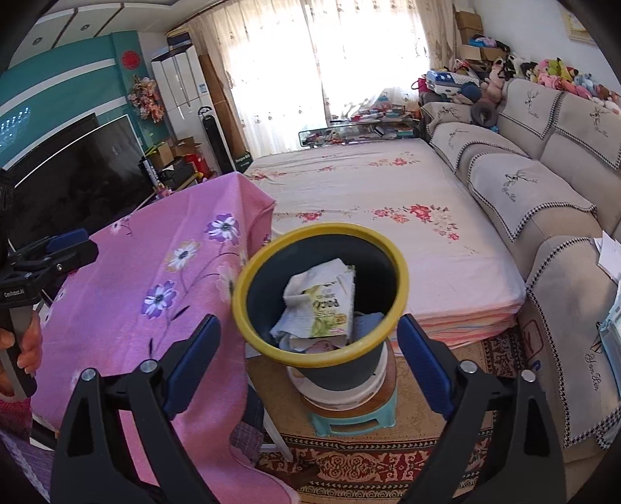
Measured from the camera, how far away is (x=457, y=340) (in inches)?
28.85

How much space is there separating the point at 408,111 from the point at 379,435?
106.81 inches

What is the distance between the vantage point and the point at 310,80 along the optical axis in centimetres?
214.8

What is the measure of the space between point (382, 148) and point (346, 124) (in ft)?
1.870

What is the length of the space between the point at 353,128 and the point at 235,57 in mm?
1644

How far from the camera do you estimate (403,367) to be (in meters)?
0.767

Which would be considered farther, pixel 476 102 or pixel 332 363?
pixel 476 102

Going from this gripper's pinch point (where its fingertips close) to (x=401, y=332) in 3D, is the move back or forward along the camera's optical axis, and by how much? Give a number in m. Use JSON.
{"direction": "back", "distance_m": 0.031}

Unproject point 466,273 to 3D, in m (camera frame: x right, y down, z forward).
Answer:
(0.605, 0.078, 0.766)

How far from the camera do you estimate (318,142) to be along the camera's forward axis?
232.0cm

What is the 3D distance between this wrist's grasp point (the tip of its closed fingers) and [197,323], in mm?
167

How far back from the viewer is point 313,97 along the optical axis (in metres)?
2.283

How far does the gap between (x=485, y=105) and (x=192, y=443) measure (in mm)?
2354

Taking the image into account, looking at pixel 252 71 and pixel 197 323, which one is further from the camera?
pixel 252 71

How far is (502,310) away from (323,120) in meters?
2.562

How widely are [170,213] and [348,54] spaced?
8.462 feet

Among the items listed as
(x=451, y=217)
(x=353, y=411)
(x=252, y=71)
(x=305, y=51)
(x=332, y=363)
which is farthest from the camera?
(x=252, y=71)

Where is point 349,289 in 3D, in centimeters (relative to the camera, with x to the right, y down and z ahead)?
(6.3, 5.3, 35.1)

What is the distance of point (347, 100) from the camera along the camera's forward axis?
2268 millimetres

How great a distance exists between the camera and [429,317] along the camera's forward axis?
2.285 feet

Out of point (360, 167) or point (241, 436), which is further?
point (360, 167)

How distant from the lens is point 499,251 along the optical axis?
79.0cm

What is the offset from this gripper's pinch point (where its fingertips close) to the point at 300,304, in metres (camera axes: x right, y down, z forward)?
(-0.011, 0.038, 0.212)

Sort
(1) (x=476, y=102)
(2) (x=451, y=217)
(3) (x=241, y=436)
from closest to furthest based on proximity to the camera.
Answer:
1. (3) (x=241, y=436)
2. (2) (x=451, y=217)
3. (1) (x=476, y=102)

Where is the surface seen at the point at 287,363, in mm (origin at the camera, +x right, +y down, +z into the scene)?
(-21, 114, 228)

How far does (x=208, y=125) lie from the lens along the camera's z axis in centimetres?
201.3

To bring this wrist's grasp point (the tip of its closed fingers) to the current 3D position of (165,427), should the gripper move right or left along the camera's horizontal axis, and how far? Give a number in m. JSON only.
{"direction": "left", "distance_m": 0.039}
